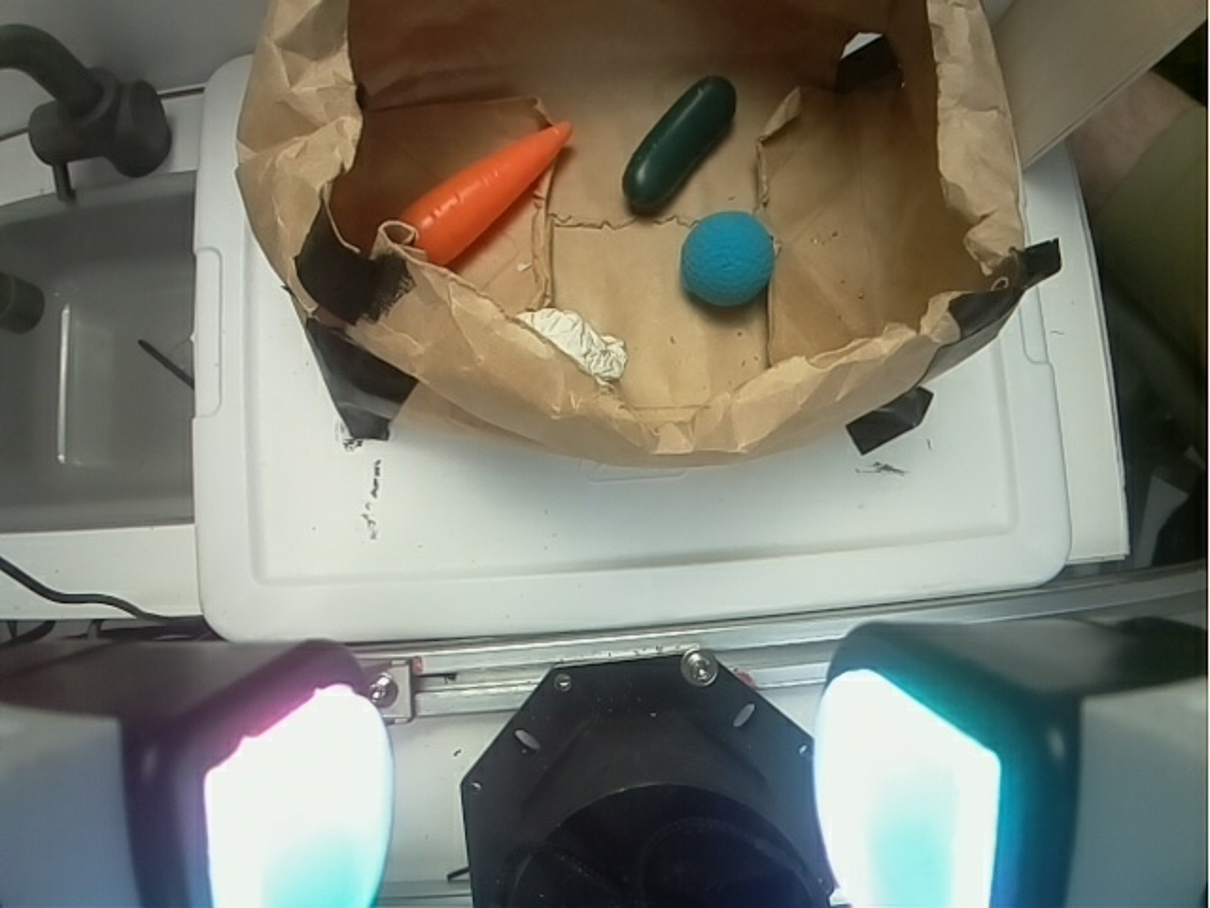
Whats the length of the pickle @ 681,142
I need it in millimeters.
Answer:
About 75 mm.
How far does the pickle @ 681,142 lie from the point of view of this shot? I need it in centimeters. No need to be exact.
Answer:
About 28 cm.
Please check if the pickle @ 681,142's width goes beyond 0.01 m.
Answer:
Yes.
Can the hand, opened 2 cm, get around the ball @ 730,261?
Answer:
No.
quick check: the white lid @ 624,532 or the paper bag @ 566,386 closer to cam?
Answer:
The paper bag.
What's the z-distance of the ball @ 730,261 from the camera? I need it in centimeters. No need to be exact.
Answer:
About 27 cm.
